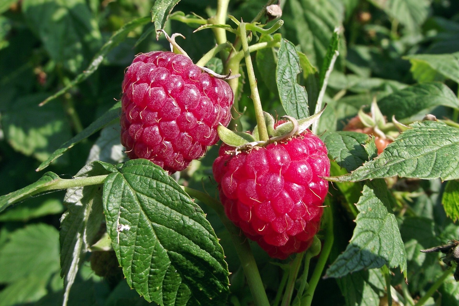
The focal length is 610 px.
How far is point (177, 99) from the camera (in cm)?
10.4
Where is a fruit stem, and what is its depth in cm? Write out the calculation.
Pixel: (253, 85)
Edges: (240, 23), (264, 140)
Apparent size = √((264 - 240)² + (140 - 23)²) = 119 px
True size ≈ 2.0 cm
Distance = focal length · true size / apparent size = 610 · 2.0 / 119 = 10.3 cm
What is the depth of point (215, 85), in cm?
10.6
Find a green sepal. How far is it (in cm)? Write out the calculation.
Pixel: (300, 124)
Edges: (268, 133), (326, 106)
Apparent size = √((326 - 268)² + (133 - 106)²) = 64 px
True size ≈ 1.1 cm
Distance = focal length · true size / apparent size = 610 · 1.1 / 64 = 10.5 cm
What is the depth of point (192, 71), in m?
0.105
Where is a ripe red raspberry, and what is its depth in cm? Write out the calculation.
Pixel: (275, 191)
Edges: (271, 143), (281, 258)
Apparent size = √((281 - 271)² + (258 - 143)²) = 115 px
True size ≈ 1.9 cm
Distance = focal length · true size / apparent size = 610 · 1.9 / 115 = 10.1 cm
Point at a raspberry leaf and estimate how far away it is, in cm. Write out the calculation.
Pixel: (101, 55)
Edges: (40, 105), (147, 17)
Apparent size = √((147 - 40)² + (105 - 17)²) = 139 px
True size ≈ 3.0 cm
Distance = focal length · true size / apparent size = 610 · 3.0 / 139 = 13.2 cm
